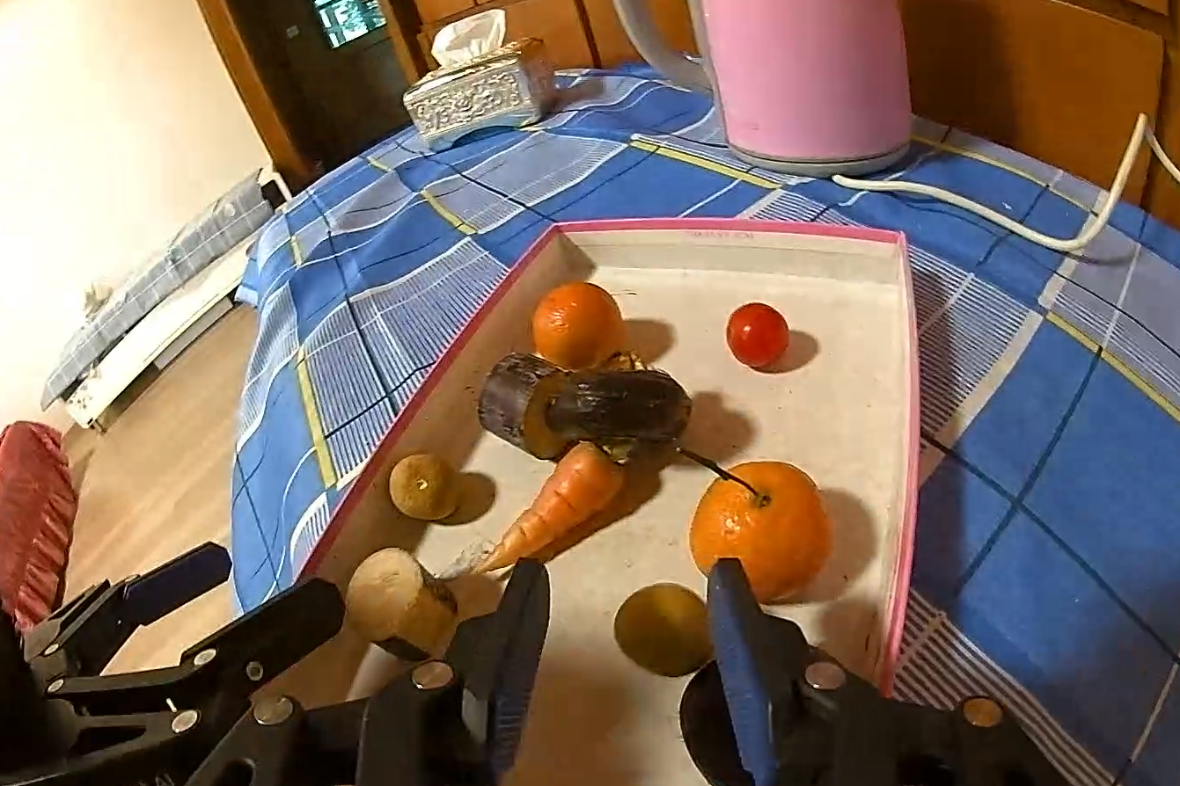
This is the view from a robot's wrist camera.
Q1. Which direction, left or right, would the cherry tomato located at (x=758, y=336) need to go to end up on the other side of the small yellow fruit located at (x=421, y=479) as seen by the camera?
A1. Left.

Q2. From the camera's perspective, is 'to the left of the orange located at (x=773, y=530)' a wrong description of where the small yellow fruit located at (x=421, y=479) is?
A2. No.

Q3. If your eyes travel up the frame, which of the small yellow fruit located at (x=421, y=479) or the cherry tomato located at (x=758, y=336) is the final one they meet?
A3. The cherry tomato.

